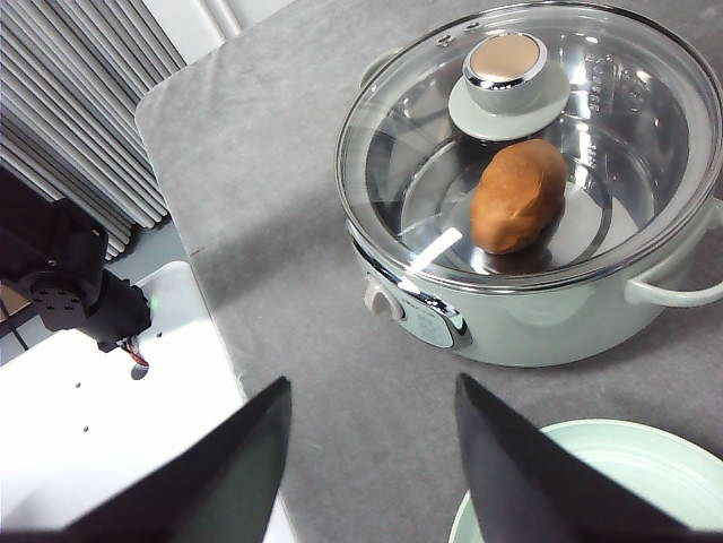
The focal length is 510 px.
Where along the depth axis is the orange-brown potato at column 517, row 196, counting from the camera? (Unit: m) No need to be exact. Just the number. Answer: 0.35
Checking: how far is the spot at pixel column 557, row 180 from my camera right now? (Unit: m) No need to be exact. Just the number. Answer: 0.37
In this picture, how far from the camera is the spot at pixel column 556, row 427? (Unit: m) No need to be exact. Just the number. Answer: 0.34
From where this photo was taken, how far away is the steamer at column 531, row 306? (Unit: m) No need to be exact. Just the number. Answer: 0.29
